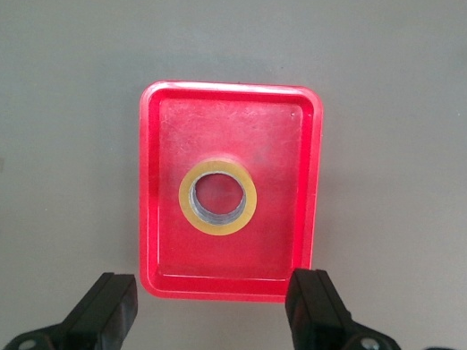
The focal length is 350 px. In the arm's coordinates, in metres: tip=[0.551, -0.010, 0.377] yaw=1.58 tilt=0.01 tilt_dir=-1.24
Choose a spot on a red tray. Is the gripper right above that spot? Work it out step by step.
Red tray: pixel (229, 151)
Where the gripper would land: (230, 177)
Gap right in the image ≈ -0.001 m
Gap up in the image ≈ 0.040 m
Image right, in the arm's axes = (cos(yaw), sin(yaw)) = (cos(1.58), sin(1.58)) = (-0.009, 1.000)
Image up, in the arm's axes = (-sin(yaw), cos(yaw)) = (-1.000, -0.009)
Move = gap right × image right + gap up × image up = -0.001 × (-0.009, 1.000) + 0.040 × (-1.000, -0.009) = (-0.040, -0.001) m
Goal = tip + move = (0.551, -0.010) + (-0.040, -0.001) = (0.511, -0.011) m
Length of the move = √((-0.040)² + (-0.001)²) = 0.040 m
Lined up (within 0.02 m)? 0.040 ≥ 0.02, so no
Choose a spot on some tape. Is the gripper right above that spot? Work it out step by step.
Tape: pixel (219, 225)
Where the gripper would land: (230, 177)
Gap right in the image ≈ -0.016 m
Gap up in the image ≈ -0.065 m
Image right, in the arm's axes = (cos(yaw), sin(yaw)) = (cos(1.58), sin(1.58)) = (-0.009, 1.000)
Image up, in the arm's axes = (-sin(yaw), cos(yaw)) = (-1.000, -0.009)
Move = gap right × image right + gap up × image up = -0.016 × (-0.009, 1.000) + (-0.065) × (-1.000, -0.009) = (0.065, -0.015) m
Goal = tip + move = (0.551, -0.010) + (0.065, -0.015) = (0.616, -0.025) m
Length of the move = √(0.065² + (-0.015)²) = 0.067 m
Lined up (within 0.02 m)? 0.067 ≥ 0.02, so no
